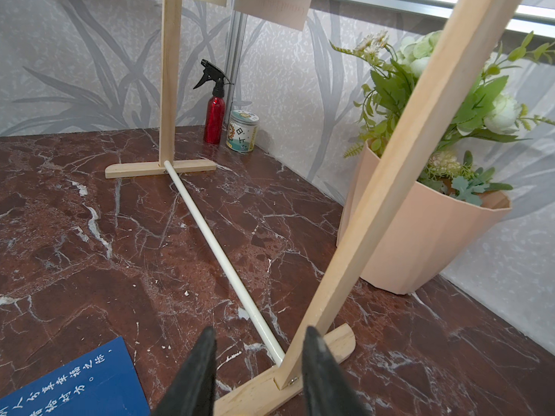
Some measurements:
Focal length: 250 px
Measured from the fingertips, the calligraphy card at pixel (93, 385) is 23.0 centimetres away.
